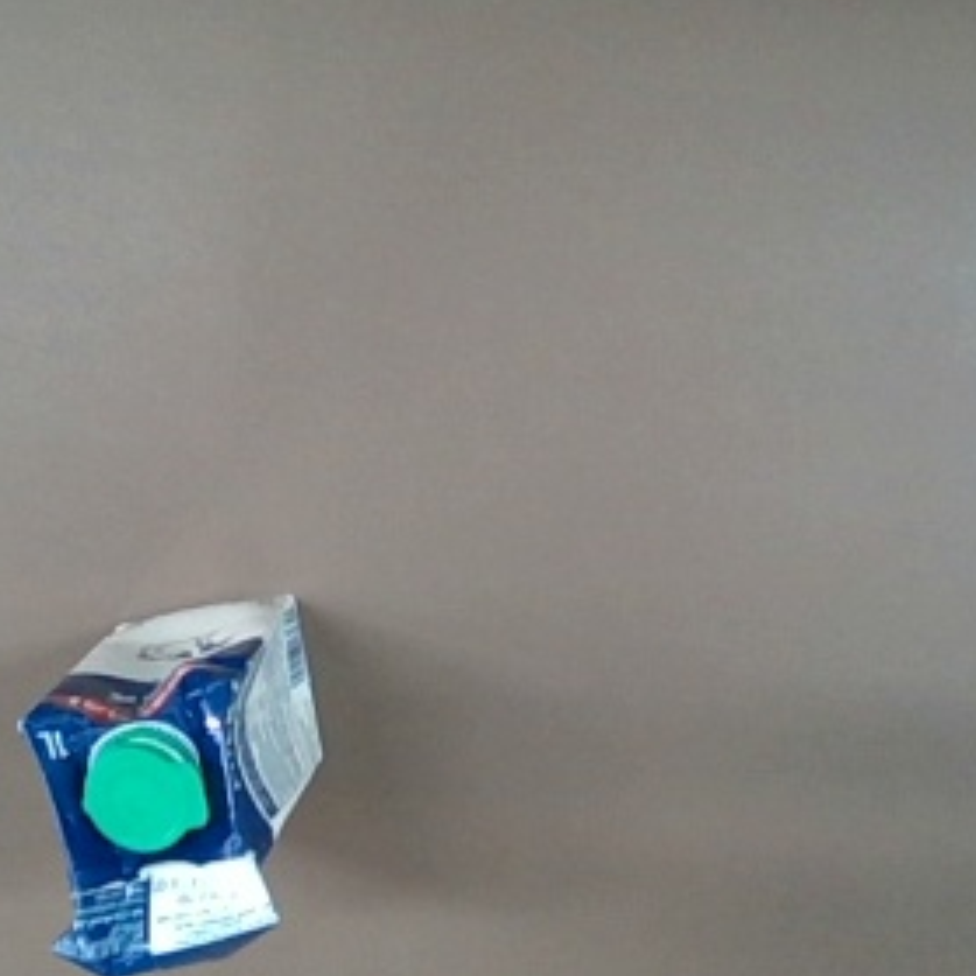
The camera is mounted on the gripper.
The width across the green cap works out to 3 cm.
